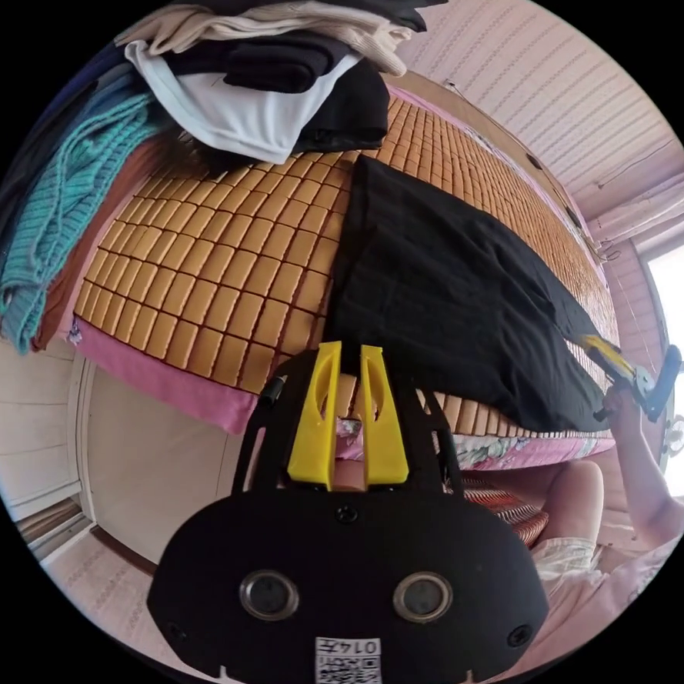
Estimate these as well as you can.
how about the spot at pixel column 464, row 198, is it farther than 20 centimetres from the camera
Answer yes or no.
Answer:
Yes
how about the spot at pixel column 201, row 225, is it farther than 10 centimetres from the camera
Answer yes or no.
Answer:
Yes
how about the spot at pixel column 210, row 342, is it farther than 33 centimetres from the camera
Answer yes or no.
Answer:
No
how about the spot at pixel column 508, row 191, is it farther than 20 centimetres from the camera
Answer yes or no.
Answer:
Yes
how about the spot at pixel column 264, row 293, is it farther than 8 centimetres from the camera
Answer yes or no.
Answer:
Yes
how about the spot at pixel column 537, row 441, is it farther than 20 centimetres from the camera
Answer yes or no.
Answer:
Yes
